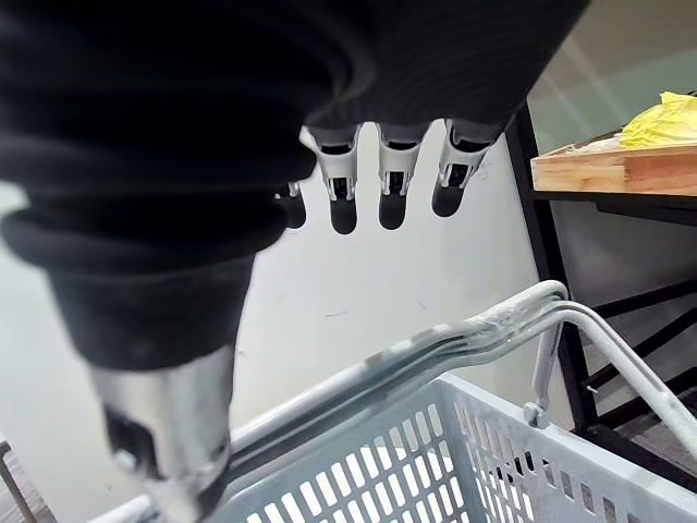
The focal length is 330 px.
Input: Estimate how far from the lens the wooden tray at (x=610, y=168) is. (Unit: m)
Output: 0.493 m.
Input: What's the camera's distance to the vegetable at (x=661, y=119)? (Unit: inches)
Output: 16.8 in.
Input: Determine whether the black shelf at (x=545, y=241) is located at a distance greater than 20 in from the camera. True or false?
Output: True.
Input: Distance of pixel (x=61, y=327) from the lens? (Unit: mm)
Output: 533 mm.
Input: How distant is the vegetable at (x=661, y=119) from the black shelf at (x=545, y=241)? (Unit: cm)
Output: 30.2 cm.
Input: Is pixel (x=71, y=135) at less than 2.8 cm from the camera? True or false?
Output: False.
